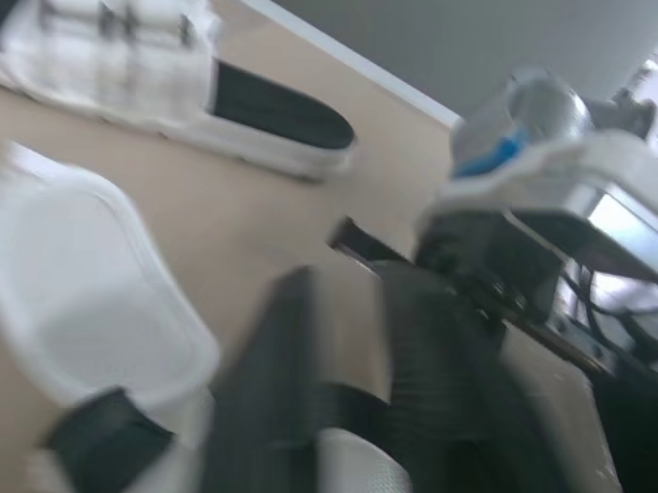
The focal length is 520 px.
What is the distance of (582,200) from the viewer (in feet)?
0.50

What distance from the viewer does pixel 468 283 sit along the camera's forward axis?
7.59 inches

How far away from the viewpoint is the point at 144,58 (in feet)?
0.87

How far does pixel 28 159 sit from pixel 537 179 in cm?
16.4

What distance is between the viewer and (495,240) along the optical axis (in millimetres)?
189

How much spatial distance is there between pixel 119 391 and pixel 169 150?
24.3 cm

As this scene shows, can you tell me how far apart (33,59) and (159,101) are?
0.06 m

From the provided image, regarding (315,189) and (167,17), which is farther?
(315,189)

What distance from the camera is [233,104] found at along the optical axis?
1.034 ft

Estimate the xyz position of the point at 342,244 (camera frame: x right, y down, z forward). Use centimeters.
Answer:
(0.5, -0.1, 20.6)

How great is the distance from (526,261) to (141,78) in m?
0.21

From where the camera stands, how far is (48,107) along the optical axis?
0.27 m

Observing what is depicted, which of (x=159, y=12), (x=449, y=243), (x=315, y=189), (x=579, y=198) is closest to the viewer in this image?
(x=579, y=198)

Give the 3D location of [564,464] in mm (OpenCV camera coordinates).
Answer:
(29, 27, 62)

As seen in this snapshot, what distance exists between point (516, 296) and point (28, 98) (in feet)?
0.86

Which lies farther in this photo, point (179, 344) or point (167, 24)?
point (167, 24)

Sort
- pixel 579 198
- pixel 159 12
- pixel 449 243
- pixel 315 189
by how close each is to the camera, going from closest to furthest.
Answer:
pixel 579 198 < pixel 449 243 < pixel 159 12 < pixel 315 189

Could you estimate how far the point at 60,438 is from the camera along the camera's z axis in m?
0.07

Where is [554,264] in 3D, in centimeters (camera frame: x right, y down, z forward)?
(8.0, 0.6, 18.6)

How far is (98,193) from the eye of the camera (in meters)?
0.16

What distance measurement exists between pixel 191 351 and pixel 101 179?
2.56 inches

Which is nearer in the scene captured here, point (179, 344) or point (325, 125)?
point (179, 344)

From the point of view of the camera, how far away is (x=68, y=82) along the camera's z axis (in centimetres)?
25.7
